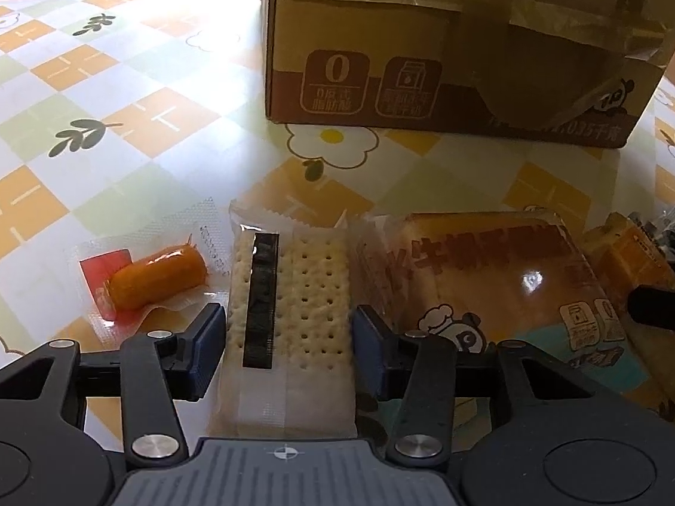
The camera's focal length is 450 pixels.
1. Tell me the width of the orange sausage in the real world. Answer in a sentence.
The orange sausage has a width of 1.9 centimetres.
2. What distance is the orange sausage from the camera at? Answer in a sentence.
From the look of it, the orange sausage is 17.6 centimetres from the camera.
